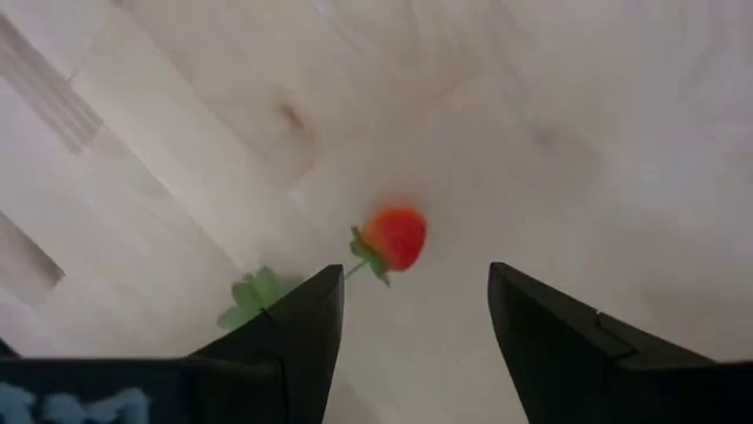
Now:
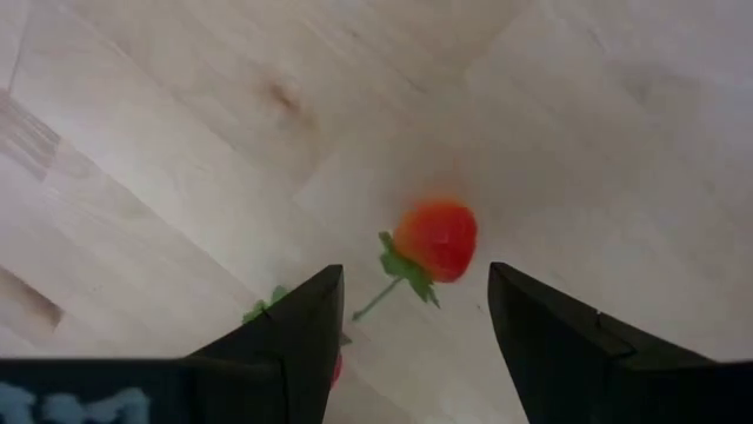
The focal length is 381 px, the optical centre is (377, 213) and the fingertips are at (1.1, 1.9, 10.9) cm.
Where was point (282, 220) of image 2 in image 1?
[275, 210]
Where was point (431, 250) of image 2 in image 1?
[390, 244]
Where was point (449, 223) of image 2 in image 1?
[406, 225]
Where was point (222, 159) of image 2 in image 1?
[236, 157]
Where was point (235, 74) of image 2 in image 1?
[258, 94]
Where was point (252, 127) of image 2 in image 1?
[263, 136]
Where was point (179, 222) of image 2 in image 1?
[190, 204]
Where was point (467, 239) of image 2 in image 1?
[419, 239]
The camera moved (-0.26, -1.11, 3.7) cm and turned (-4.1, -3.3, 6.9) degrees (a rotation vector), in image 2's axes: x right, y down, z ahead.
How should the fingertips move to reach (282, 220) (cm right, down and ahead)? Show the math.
In image 1: (275, 210)
Lens distortion: small
With the camera's turn undone = (275, 210) rotated by (4.1, 3.3, -6.9) degrees = (297, 194)
Parallax in y = 194 - 220 = -26 px
Pixels from centre = 194 - 213 = -19 px
Depth = (focal length × move down - pixels from centre × move ahead) / parallax = (381 × (-1.11) - (-19) × 3.7) / (-26) = (-422.91 - (-70.3)) / (-26) = -352.61 / (-26) = 13.6 cm
Right of the camera = (x - centre x) × depth / focal length = (282 - 377) × 13.6 / 381 = -3.4 cm
Down from the camera = (y - centre y) × depth / focal length = (220 - 213) × 13.6 / 381 = 0.2 cm
From the fingertips = (right, down, depth) - fingertips = (-3.4, 0.2, 13.6) - (1.1, 1.9, 10.9) = (-4.5, -1.7, 2.7) cm
If I closed now, would that point be between the fingertips? no
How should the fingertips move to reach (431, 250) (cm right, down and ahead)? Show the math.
In image 1: (390, 244)
Lens distortion: small
With the camera's turn undone = (390, 244) rotated by (4.1, 3.3, -6.9) degrees = (414, 214)
Parallax in y = 214 - 250 = -36 px
Pixels from centre = 214 - 213 = 1 px
Depth = (focal length × move down - pixels from centre × move ahead) / parallax = (381 × (-1.11) - 1 × 3.7) / (-36) = (-422.91 - 3.7) / (-36) = -426.61 / (-36) = 11.9 cm
Right of the camera = (x - centre x) × depth / focal length = (431 - 377) × 11.9 / 381 = 1.7 cm
Down from the camera = (y - centre y) × depth / focal length = (250 - 213) × 11.9 / 381 = 1.2 cm
From the fingertips = (right, down, depth) - fingertips = (1.7, 1.2, 11.9) - (1.1, 1.9, 10.9) = (0.6, -0.7, 1.0) cm
If I closed now, would that point be between the fingertips? maybe
